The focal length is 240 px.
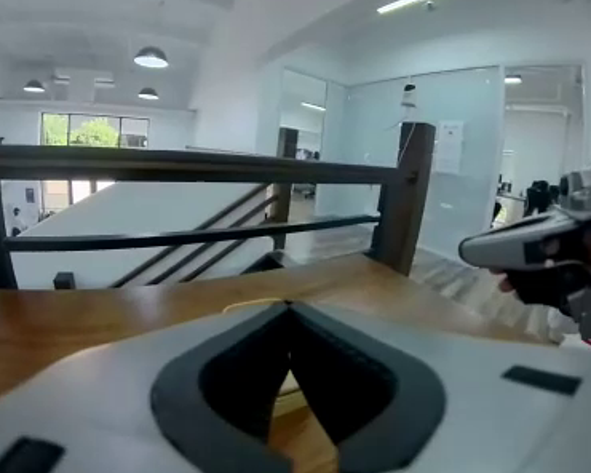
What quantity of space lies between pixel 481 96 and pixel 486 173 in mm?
969

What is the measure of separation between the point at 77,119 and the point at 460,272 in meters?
7.68

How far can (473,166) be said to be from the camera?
2.56 meters

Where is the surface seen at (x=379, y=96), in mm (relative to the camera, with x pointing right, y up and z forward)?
(1430, 2260, 3434)

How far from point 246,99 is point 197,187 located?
199.0 centimetres

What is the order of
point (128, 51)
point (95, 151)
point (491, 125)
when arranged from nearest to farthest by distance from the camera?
point (95, 151) < point (491, 125) < point (128, 51)

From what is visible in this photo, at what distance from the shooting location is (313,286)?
1.999 feet

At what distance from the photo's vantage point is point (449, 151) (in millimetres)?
2760

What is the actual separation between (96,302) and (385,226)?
1.16 m

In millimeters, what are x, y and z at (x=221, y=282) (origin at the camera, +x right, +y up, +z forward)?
(-174, -111, 567)

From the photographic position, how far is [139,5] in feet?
8.66

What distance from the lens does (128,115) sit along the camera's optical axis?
4.41 metres

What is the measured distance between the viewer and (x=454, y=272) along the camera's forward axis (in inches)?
103.71

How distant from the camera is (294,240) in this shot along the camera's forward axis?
136.38 inches

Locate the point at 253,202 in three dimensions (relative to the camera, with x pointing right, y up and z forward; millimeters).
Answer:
(-439, 349, 2457)

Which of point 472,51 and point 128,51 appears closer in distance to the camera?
point 472,51

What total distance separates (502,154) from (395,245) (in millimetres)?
2247

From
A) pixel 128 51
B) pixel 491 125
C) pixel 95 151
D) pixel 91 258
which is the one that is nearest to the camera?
pixel 95 151

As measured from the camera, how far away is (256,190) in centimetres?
241.5

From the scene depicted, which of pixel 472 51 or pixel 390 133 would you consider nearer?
pixel 472 51

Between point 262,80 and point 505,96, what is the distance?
3287 millimetres

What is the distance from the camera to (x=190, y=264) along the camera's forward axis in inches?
90.58
